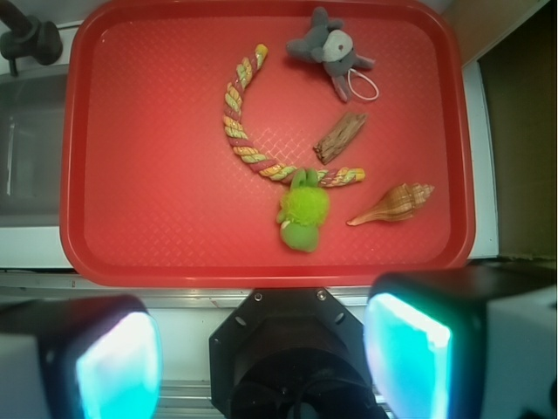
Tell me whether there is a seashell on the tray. Yes, there is.
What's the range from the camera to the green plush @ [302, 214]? 25.6 cm
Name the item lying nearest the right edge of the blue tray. The tray is red, not blue; it's the seashell.
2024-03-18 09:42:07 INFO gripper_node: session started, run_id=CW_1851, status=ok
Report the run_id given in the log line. CW_1851
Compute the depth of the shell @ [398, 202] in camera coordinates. 26.5 cm
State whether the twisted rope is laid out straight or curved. Curved
